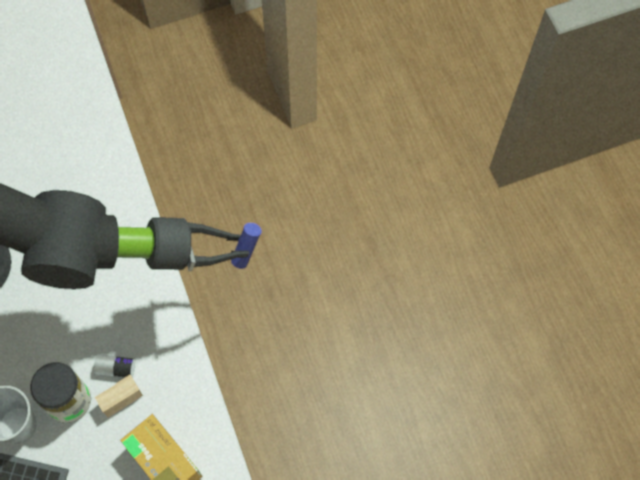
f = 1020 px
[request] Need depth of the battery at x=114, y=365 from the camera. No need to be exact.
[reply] Roughly 1.7 metres.
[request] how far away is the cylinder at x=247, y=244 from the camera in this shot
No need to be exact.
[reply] Approximately 1.6 metres.
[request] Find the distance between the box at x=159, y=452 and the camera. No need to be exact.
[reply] Looks like 1.6 metres.
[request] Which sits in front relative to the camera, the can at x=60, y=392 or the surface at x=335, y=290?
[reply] The can at x=60, y=392 is closer.
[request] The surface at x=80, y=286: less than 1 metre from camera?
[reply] no
